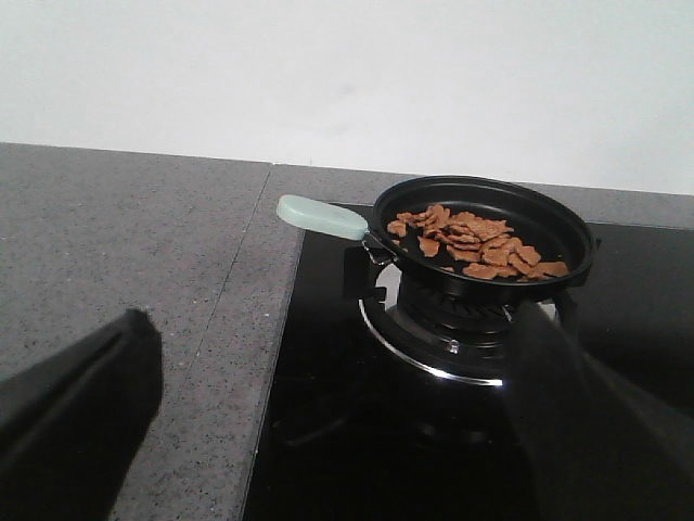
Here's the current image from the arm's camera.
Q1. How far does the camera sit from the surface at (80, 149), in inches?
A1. Approx. 27.0 inches.

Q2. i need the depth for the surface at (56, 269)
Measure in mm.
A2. Approx. 473 millimetres.

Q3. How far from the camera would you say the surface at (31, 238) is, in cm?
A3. Approx. 51.1 centimetres.

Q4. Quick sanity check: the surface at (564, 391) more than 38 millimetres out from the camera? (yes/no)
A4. Yes.

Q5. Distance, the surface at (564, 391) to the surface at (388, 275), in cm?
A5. Approx. 36.4 centimetres.

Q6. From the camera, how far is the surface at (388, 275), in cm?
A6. Approx. 45.1 centimetres.

